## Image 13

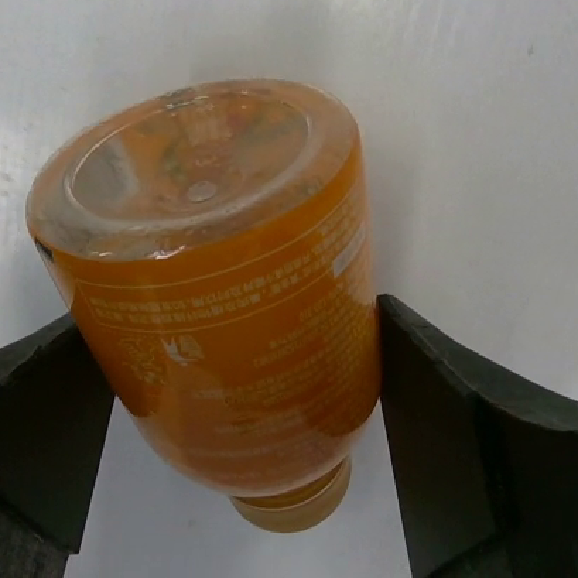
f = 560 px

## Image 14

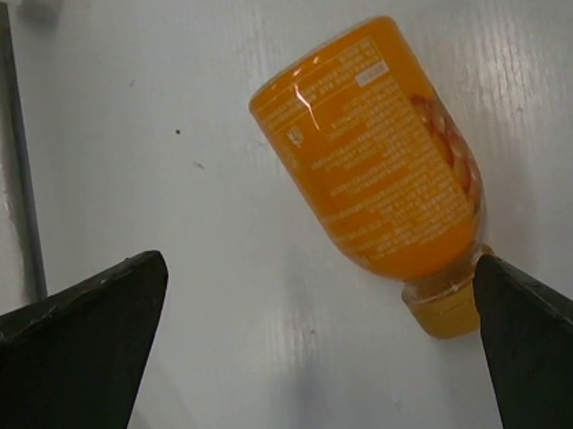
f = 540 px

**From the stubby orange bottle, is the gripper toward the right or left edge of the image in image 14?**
left

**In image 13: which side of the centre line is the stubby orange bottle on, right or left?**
left

